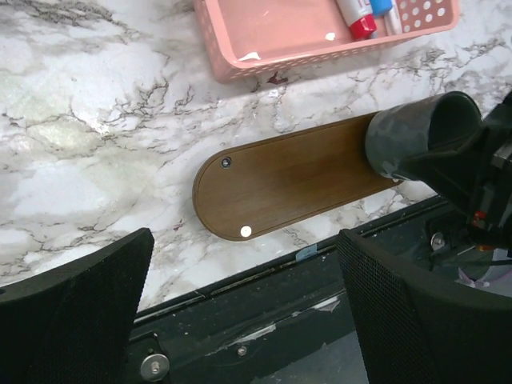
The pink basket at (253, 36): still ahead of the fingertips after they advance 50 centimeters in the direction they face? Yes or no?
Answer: no
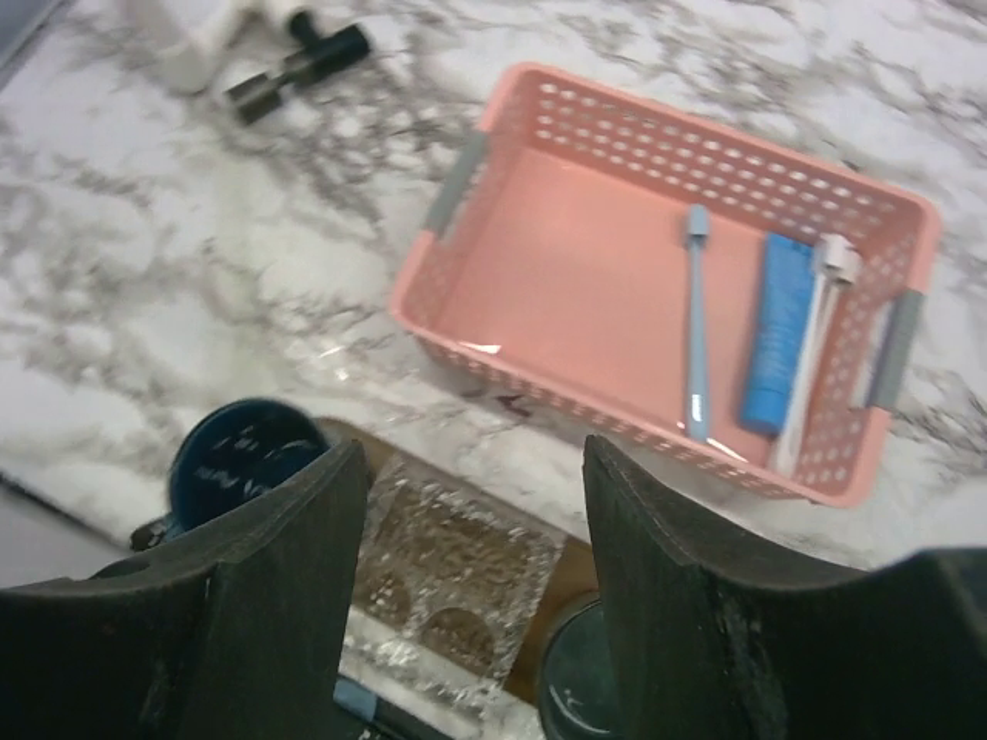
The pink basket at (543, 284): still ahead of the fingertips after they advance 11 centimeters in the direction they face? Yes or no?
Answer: yes
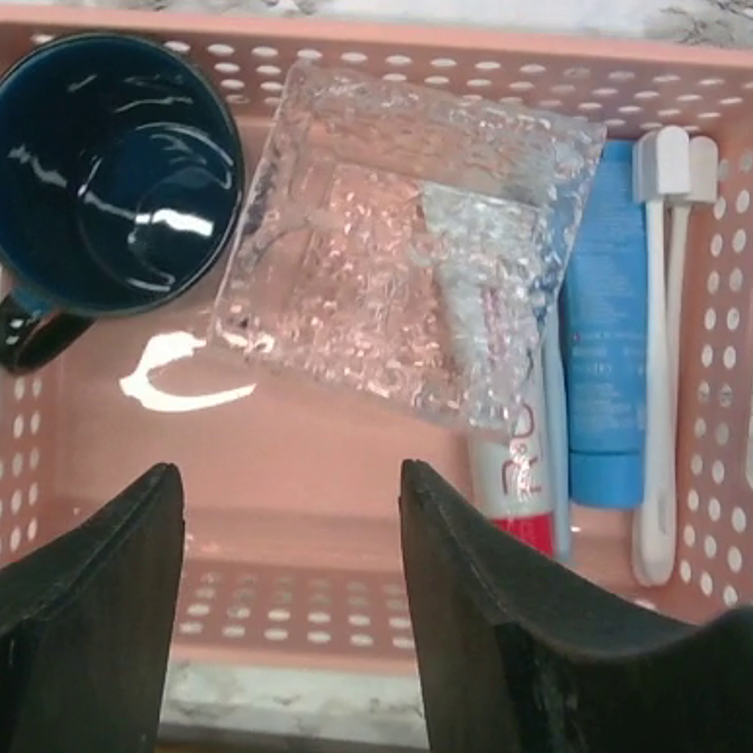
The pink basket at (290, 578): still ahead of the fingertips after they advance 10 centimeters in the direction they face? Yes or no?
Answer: no
